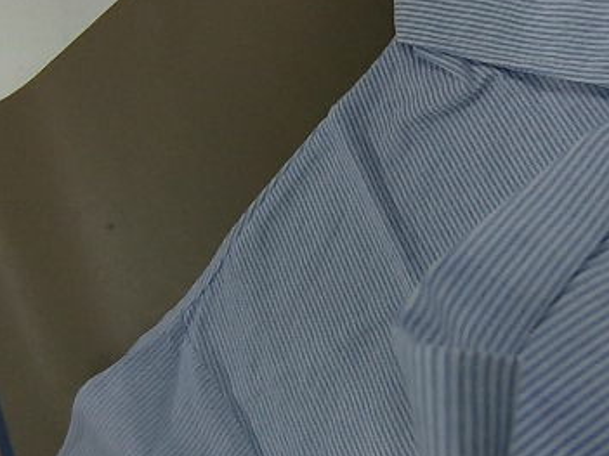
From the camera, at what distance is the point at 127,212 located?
0.446 m

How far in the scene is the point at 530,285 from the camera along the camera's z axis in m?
0.259

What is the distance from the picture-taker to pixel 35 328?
0.474 metres

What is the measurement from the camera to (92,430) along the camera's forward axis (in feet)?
1.381

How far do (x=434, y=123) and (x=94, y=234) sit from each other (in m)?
0.209

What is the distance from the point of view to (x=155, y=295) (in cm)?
43.0

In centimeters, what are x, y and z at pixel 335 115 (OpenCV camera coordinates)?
(1.5, -5.3, 37.3)

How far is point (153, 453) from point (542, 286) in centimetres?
22.3

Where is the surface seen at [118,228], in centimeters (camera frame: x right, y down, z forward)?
(-10.0, 0.0, 44.8)

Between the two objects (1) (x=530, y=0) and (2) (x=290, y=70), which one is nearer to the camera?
(1) (x=530, y=0)

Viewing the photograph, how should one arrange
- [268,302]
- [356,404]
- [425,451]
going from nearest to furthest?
[425,451] < [356,404] < [268,302]

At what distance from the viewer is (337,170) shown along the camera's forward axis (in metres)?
0.375

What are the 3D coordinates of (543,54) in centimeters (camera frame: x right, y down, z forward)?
(9.8, -7.1, 31.9)

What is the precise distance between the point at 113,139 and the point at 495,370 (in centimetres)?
33.8

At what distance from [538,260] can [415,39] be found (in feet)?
0.434

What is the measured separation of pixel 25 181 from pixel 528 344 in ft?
1.119

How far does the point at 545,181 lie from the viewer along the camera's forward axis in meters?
0.274

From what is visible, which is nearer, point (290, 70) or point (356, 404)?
point (356, 404)

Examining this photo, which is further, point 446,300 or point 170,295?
point 170,295

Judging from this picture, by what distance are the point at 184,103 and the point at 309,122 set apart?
8.1 cm

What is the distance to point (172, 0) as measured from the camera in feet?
1.458

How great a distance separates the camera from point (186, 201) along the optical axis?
0.424 meters

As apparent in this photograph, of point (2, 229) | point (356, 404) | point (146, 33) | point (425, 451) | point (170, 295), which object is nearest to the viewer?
point (425, 451)
